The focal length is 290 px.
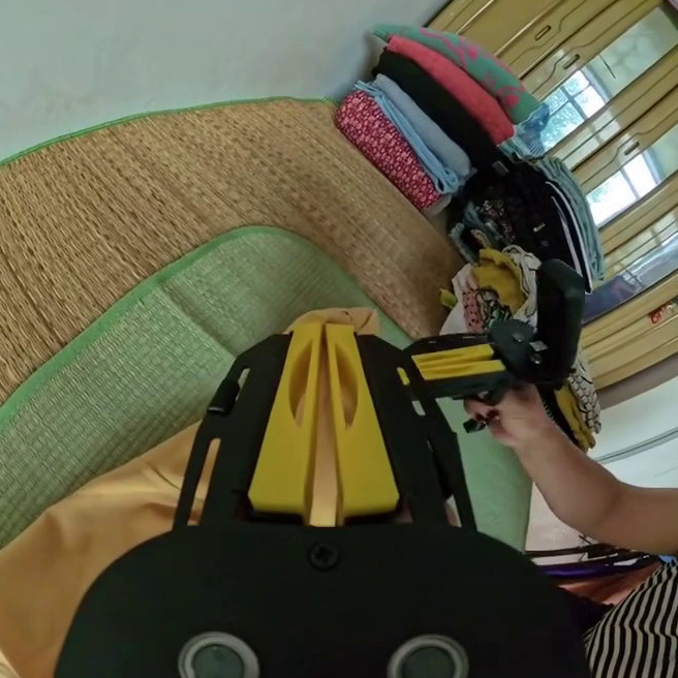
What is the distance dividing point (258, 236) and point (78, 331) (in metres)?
0.29

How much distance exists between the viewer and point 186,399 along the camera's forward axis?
0.28 meters

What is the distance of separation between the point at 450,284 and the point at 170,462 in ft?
2.45

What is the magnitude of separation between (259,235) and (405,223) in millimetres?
460

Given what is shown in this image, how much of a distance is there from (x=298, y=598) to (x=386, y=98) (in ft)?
3.21

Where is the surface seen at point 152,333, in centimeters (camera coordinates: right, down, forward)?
(-20.4, -0.6, 28.0)

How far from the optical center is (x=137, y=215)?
0.32 meters

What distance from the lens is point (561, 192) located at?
0.67 meters

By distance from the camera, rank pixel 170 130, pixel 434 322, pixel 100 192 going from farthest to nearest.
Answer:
pixel 434 322, pixel 170 130, pixel 100 192

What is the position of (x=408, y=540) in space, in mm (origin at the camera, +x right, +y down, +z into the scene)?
(15, 41, 50)

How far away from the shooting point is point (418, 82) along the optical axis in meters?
0.61

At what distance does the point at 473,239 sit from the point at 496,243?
0.273 ft

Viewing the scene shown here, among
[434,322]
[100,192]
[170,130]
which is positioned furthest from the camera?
[434,322]

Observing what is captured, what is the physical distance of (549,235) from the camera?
2.407 feet

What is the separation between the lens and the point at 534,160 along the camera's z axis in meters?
0.70

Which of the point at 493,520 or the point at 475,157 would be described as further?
the point at 475,157

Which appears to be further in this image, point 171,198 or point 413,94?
point 413,94

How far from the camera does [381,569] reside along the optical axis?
4.5cm

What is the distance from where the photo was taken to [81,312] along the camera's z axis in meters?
0.24

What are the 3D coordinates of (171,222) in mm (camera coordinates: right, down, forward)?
(-233, -163, 347)

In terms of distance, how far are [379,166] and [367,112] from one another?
0.17 metres

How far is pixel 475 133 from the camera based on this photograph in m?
0.67
